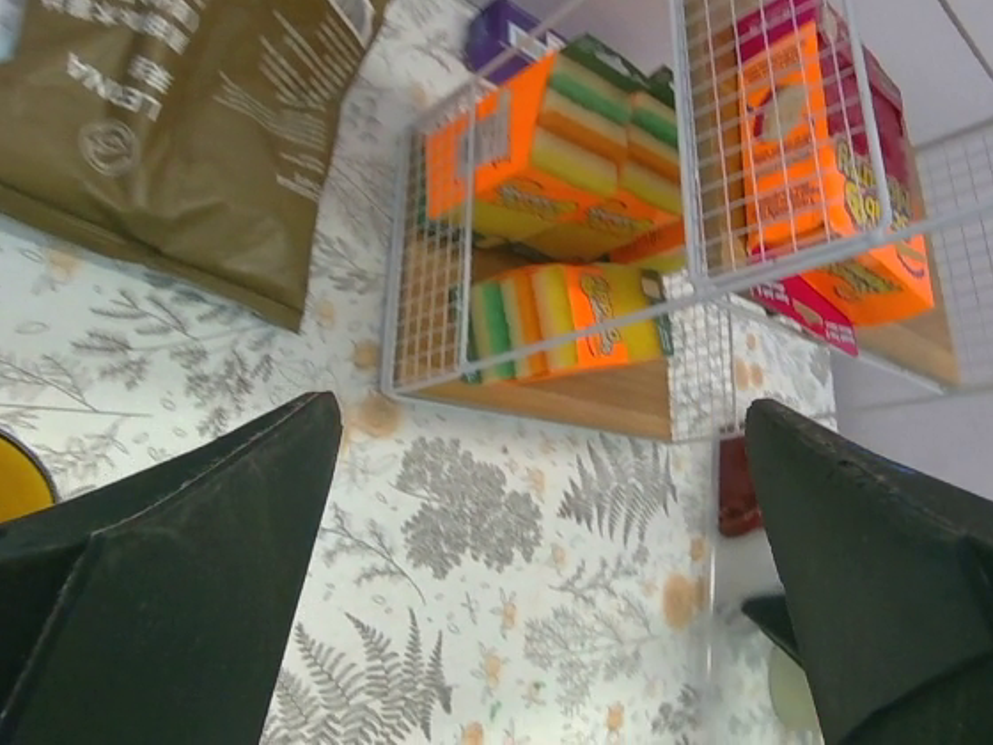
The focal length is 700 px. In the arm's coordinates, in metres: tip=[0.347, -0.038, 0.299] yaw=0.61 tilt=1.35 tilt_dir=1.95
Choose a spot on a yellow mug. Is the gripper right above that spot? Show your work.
Yellow mug: at (22, 486)
Going straight down, the gripper lands at: (128, 511)
Gap right in the image ≈ -0.055 m
Gap up in the image ≈ -0.002 m
Image right, in the arm's axes = (cos(yaw), sin(yaw)) = (cos(0.61), sin(0.61)) = (0.820, 0.573)
Image up, in the arm's axes = (-sin(yaw), cos(yaw)) = (-0.573, 0.820)
Move = gap right × image right + gap up × image up = -0.055 × (0.820, 0.573) + (-0.002) × (-0.573, 0.820) = (-0.044, -0.033) m
Target = tip + move = (0.347, -0.038) + (-0.044, -0.033) = (0.303, -0.071) m
Length of the move = √((-0.044)² + (-0.033)²) = 0.055 m
Lined up (within 0.02 m)? 0.055 ≥ 0.02, so no
